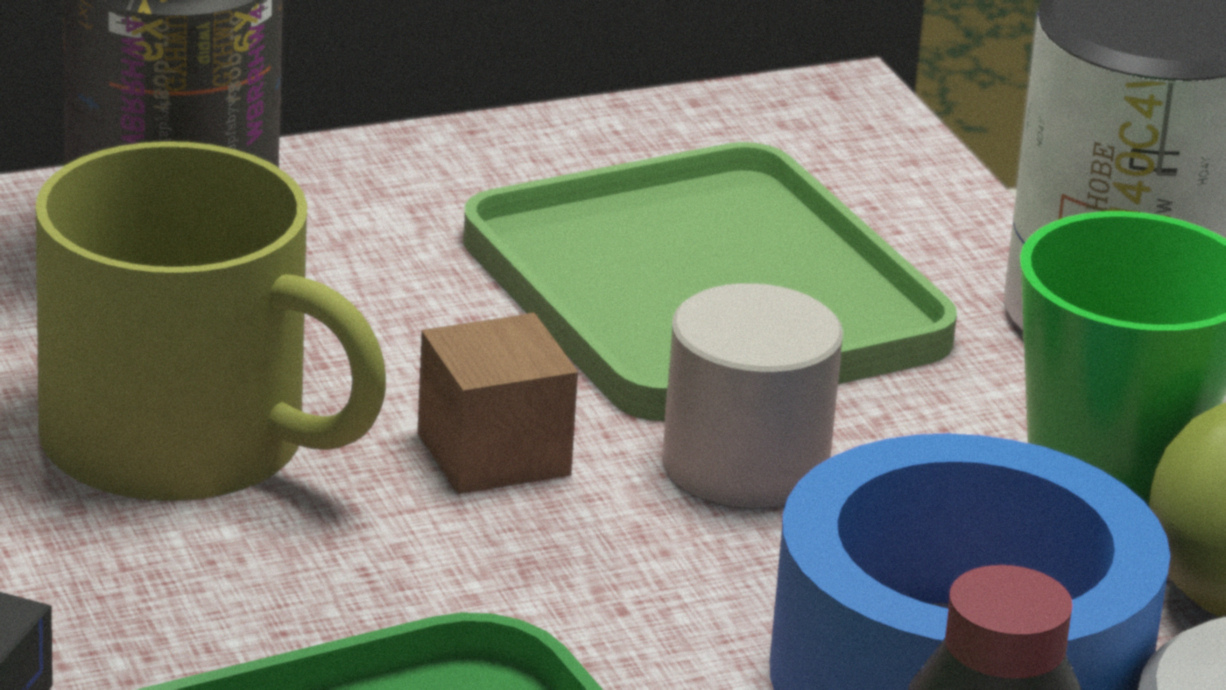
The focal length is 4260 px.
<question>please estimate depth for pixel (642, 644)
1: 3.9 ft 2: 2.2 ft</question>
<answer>1</answer>
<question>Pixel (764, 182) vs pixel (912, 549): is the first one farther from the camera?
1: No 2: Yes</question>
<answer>2</answer>
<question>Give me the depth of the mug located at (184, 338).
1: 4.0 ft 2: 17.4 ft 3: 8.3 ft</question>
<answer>1</answer>
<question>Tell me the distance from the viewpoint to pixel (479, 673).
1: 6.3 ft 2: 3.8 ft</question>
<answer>2</answer>
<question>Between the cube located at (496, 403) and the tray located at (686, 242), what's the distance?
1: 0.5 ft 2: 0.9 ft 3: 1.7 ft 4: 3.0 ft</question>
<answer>1</answer>
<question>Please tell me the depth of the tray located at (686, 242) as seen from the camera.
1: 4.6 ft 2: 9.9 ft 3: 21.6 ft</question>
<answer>1</answer>
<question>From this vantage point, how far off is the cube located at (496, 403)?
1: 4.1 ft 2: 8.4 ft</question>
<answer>1</answer>
